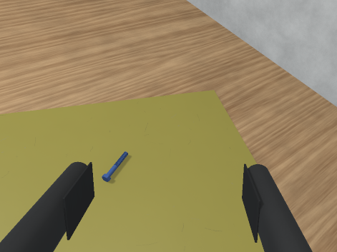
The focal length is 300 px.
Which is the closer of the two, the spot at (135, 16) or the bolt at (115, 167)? The bolt at (115, 167) is closest.
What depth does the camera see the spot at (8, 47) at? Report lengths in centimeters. The camera is 43.4 centimeters from the spot at (8, 47).
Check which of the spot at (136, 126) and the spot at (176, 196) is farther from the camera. That would be the spot at (136, 126).
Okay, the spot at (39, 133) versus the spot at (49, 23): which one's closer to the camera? The spot at (39, 133), I think.
